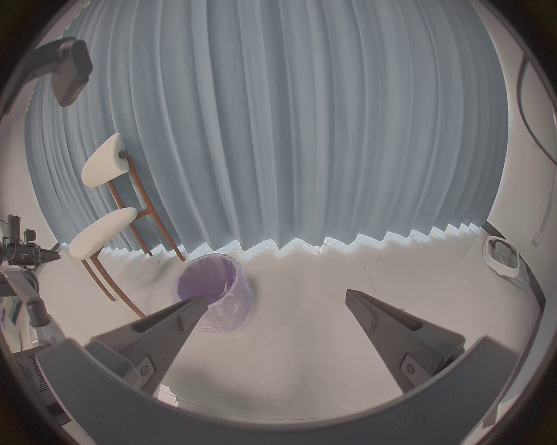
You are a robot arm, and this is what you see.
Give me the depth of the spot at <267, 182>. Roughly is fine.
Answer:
68 centimetres
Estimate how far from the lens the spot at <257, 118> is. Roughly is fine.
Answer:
53 centimetres
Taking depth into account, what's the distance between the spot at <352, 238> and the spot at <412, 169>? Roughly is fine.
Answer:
51 centimetres
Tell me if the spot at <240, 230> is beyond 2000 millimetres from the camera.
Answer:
No
